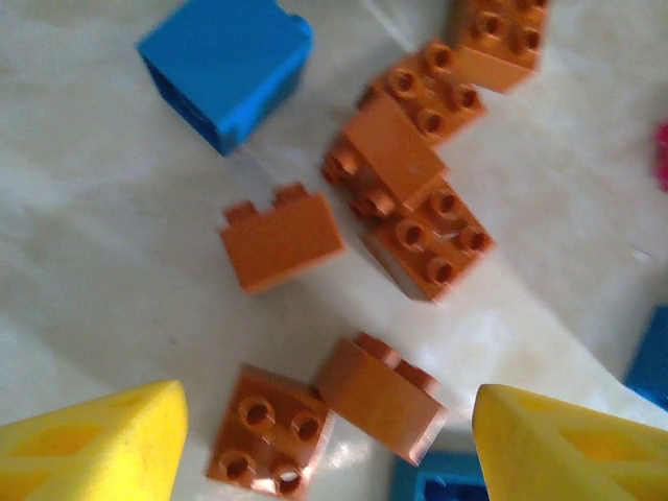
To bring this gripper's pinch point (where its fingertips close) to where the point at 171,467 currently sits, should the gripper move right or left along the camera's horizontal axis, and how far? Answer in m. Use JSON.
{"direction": "left", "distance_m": 0.034}

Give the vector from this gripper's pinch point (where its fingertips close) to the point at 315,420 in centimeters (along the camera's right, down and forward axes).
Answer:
(-0.4, 1.6, 2.9)

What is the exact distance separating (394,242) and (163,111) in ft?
0.299

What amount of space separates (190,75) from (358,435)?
13.1 centimetres

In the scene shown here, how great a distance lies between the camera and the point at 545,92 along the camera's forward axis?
0.170 meters

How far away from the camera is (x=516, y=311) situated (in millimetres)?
163

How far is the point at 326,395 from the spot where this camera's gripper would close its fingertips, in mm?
31

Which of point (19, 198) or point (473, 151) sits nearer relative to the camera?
point (19, 198)

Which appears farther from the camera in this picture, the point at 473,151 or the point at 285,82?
the point at 473,151

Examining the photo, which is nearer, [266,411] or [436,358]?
[266,411]

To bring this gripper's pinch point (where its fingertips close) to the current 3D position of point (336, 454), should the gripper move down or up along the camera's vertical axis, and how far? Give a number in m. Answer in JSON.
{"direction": "down", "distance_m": 0.038}

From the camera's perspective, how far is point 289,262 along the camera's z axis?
0.115m

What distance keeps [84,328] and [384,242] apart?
0.102 meters

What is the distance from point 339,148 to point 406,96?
2.9cm

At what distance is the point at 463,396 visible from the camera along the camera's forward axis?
0.157 metres

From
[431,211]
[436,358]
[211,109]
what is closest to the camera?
[211,109]

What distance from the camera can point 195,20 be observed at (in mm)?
113

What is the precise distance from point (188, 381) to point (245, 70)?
10.1 centimetres

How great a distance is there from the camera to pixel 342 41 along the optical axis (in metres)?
0.154

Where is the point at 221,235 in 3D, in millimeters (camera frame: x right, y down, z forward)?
(-29, -5, 113)

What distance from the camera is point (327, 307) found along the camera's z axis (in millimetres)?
149

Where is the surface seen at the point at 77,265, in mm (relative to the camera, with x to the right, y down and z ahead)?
(-82, 4, 134)

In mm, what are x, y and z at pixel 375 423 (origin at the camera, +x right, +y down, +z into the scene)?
(14, 49, 118)

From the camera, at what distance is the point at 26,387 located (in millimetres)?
129

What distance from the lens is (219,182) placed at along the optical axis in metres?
0.144

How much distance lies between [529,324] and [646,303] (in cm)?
5.8

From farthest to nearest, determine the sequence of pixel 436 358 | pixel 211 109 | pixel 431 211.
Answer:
pixel 436 358 > pixel 431 211 > pixel 211 109
